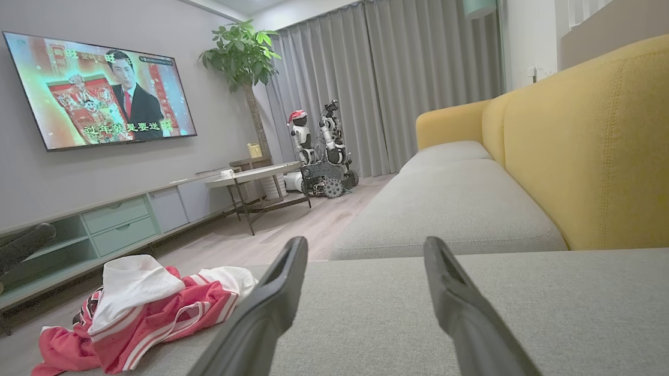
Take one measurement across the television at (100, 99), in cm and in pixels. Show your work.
Actual span ≈ 72.9 cm
Edges: (95, 45), (105, 144)
Span in pixels = sqrt((105 - 95)^2 + (144 - 45)^2) = 100 px
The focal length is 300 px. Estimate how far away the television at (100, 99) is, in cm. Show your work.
Depth = focal length * actual span / span in pixels = 300 * 72.9 / 100 = 218.7 cm
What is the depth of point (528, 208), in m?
0.761
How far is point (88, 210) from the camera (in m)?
1.733
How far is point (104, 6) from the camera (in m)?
2.168
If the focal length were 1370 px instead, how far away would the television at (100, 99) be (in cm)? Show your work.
Depth = focal length * actual span / span in pixels = 1370 * 72.9 / 100 = 998.7 cm
